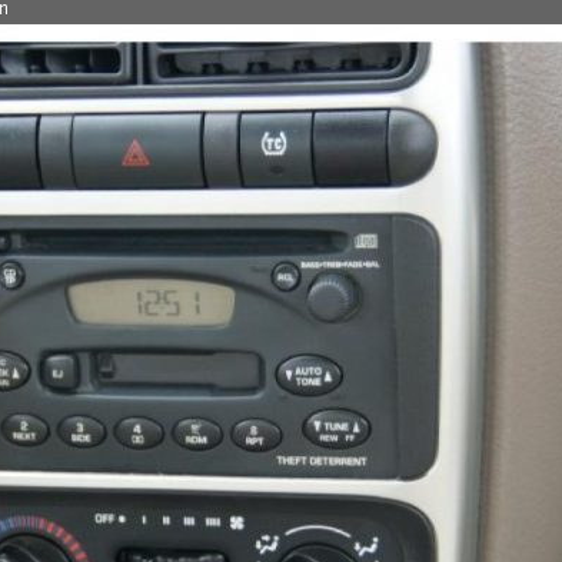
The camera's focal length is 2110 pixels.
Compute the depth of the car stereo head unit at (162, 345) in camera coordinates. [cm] 79.4
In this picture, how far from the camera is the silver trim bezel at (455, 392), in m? 0.766
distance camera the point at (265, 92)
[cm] 75.5
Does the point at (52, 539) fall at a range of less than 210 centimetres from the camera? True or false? true
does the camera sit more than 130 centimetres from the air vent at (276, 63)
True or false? false
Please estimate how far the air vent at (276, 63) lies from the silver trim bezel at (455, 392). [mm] 135
